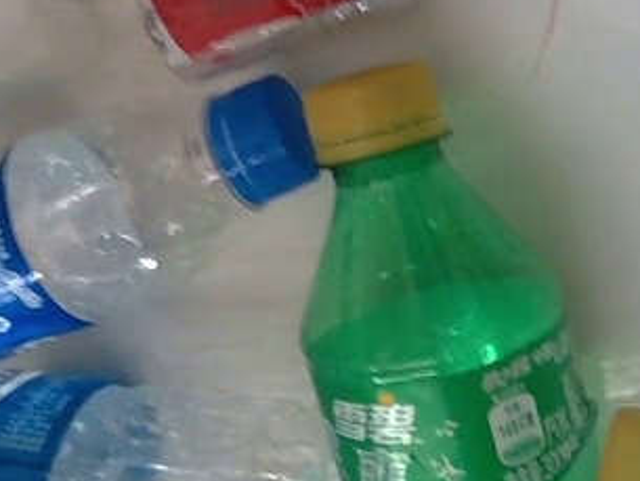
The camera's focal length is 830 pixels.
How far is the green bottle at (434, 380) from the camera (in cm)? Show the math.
Physical span ≈ 5.6 cm
Edges: (321, 413), (571, 342)
Span in pixels = √((571 − 321)² + (413 − 342)²) = 260 px
Distance from the camera = focal length × physical span / span in pixels = 830 × 5.6 / 260 = 17.9 cm
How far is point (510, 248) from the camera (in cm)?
17.9
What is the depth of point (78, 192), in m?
0.20
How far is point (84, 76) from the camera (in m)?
0.25
